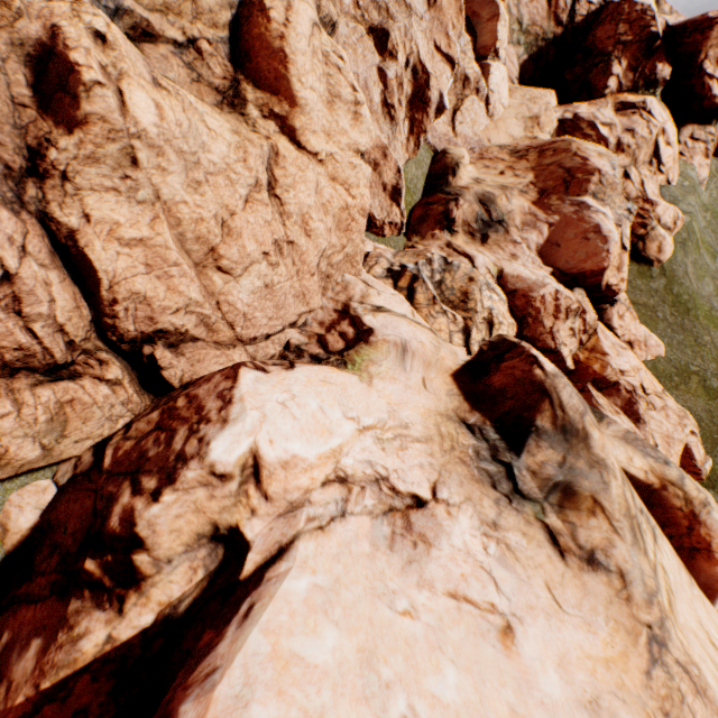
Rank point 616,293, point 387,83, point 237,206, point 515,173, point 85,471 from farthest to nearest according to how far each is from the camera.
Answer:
point 515,173 → point 616,293 → point 387,83 → point 237,206 → point 85,471

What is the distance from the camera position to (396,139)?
36.3ft

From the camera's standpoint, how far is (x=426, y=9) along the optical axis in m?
10.4

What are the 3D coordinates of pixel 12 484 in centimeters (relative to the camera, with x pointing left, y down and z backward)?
(507, 183, -526)

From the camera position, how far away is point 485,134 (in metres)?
14.6

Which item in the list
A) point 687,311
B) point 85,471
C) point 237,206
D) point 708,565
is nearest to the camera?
point 85,471

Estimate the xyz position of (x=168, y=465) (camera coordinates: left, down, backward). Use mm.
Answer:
(2493, 1390, -4707)

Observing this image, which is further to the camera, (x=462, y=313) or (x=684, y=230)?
(x=684, y=230)

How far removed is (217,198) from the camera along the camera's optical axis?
21.2 feet

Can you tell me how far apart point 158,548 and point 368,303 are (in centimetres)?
589

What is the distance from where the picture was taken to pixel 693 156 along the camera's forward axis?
18672 mm

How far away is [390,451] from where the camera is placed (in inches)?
252

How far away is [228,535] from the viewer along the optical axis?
15.4ft

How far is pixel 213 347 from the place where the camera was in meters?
6.88

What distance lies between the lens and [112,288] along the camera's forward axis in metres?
5.75

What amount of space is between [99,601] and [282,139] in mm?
7903

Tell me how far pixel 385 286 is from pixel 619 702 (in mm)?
8296

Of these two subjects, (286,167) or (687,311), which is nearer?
(286,167)

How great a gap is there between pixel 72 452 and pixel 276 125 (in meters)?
6.87

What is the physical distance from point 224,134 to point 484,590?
8410 millimetres

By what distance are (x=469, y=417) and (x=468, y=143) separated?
11.7 meters

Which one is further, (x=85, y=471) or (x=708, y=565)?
(x=708, y=565)

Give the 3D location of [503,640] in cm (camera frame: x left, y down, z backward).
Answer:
(-179, 349, -446)
